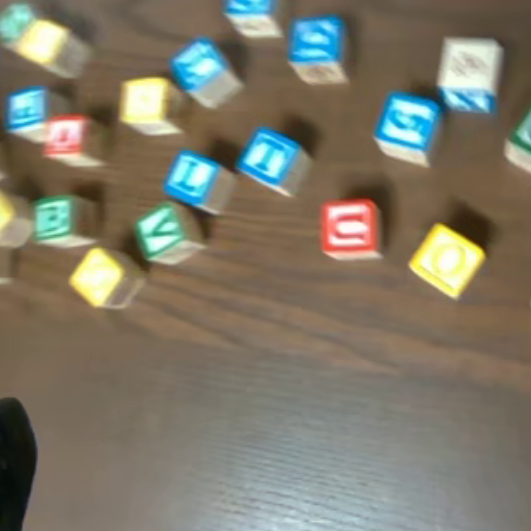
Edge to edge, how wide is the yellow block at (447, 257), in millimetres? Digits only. 32
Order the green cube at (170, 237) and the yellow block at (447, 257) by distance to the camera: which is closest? yellow block
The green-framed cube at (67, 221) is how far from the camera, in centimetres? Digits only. 38.3
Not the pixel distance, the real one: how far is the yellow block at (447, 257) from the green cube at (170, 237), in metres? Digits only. 0.172
